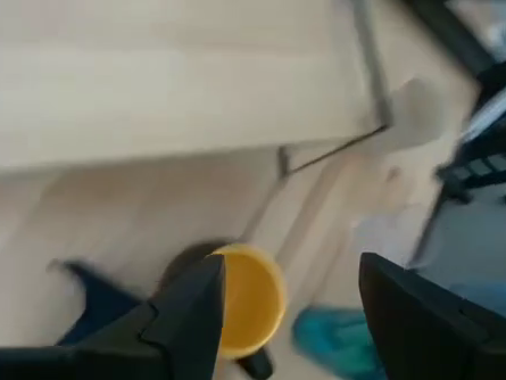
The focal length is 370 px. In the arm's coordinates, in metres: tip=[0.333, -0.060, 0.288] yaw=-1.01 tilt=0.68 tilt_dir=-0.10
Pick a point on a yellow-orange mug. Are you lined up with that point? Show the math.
Yellow-orange mug: at (248, 298)
Where the gripper would land if lowered straight down: (142, 272)
Error right in the image ≈ 0.078 m
Error up in the image ≈ -0.022 m
Image right, in the arm's axes = (cos(yaw), sin(yaw)) = (cos(-1.01), sin(-1.01)) = (0.532, -0.847)
Image up, in the arm's axes = (-sin(yaw), cos(yaw)) = (0.847, 0.532)
Move = error right * image right + error up * image up = 0.078 * (0.532, -0.847) + (-0.022) * (0.847, 0.532) = (0.023, -0.078) m
Target = tip + move = (0.333, -0.060) + (0.023, -0.078) = (0.356, -0.138) m
Distance to move = sqrt(0.023^2 + (-0.078)^2) = 0.081 m
Lined up (within 0.02 m)? 0.081 >= 0.02, so no
